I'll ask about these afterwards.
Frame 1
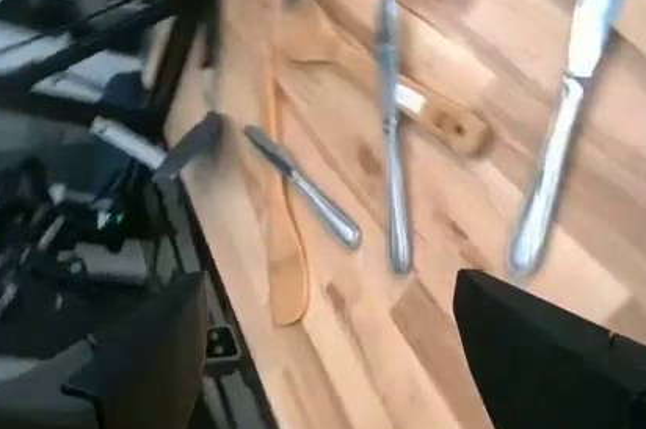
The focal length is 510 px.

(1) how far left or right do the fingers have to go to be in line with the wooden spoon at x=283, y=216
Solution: Should be 19 mm left.
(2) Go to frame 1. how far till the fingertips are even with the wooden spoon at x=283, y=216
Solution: 360 mm along the approach axis.
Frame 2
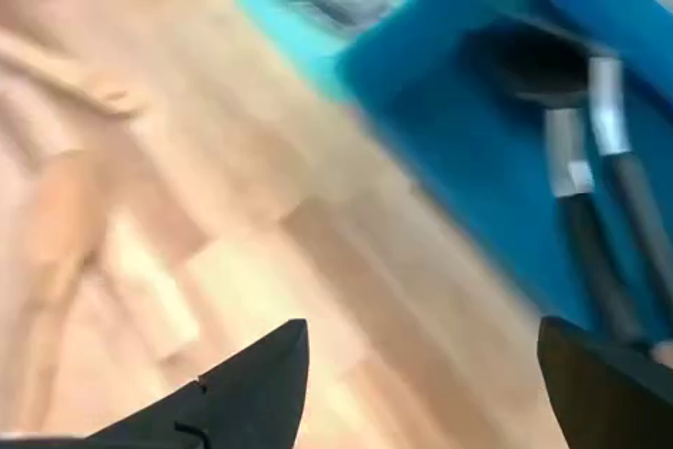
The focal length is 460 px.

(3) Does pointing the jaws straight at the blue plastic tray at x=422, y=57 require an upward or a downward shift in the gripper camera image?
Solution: Up, in its own frame.
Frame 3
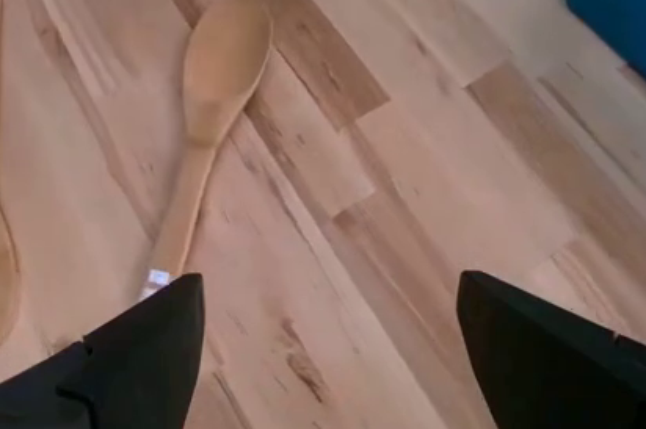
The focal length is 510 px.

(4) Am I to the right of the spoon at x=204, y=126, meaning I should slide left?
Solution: yes
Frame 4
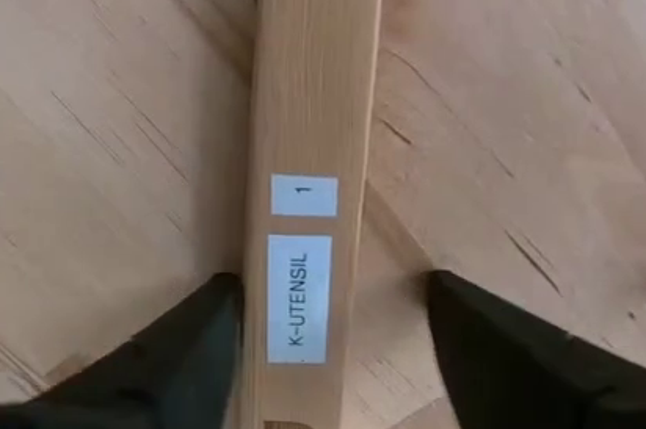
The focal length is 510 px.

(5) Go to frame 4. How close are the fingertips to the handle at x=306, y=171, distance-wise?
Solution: Something like 33 mm.
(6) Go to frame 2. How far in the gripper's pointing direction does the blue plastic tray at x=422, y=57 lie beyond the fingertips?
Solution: That'd be 281 mm.
